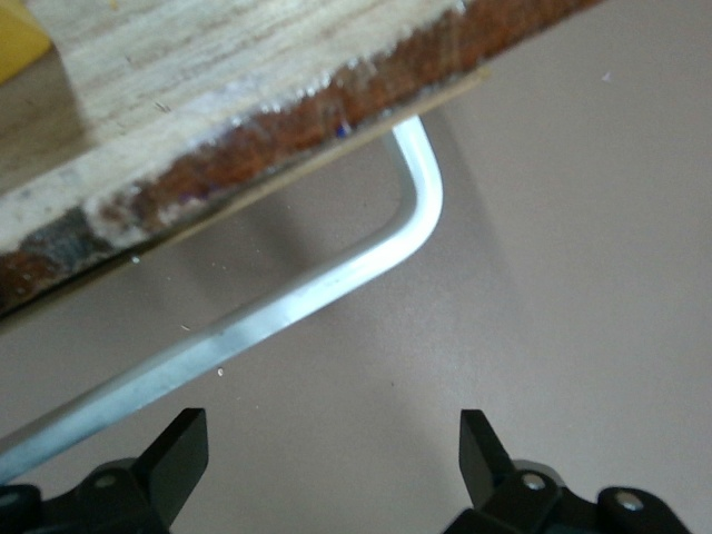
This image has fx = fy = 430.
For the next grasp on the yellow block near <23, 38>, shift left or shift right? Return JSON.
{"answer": "left"}

